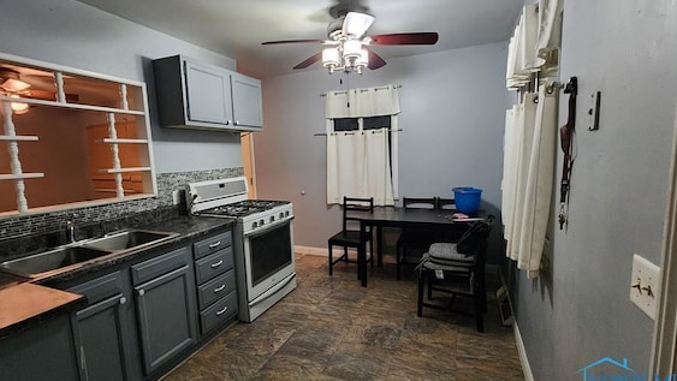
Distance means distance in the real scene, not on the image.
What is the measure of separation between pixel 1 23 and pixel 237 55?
2030 mm

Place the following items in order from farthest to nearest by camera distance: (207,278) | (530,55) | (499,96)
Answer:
(499,96), (207,278), (530,55)

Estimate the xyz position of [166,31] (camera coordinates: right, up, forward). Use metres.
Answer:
(-1.49, 1.37, 2.80)

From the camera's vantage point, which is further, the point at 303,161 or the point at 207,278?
the point at 303,161

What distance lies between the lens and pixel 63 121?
169 inches

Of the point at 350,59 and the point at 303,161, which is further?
the point at 303,161

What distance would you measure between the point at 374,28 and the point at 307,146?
74.3 inches

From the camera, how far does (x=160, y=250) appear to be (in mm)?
2035

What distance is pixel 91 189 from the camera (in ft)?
14.5

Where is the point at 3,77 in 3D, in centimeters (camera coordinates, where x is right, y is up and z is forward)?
(-260, 88, 245)

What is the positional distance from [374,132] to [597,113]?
9.99 feet

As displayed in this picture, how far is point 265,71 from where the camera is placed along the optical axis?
4.31 metres

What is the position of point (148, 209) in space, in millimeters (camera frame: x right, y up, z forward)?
(-1581, -161, 2642)

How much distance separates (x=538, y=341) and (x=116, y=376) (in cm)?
234

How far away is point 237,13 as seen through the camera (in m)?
2.53

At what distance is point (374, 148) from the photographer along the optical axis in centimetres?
409

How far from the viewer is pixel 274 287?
10.0 ft

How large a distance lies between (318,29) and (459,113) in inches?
72.2

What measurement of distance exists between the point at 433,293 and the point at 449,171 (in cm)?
141

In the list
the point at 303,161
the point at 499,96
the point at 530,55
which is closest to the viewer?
the point at 530,55

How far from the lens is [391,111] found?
12.9ft

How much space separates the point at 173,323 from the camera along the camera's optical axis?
83.7 inches

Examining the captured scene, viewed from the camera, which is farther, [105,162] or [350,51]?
[105,162]
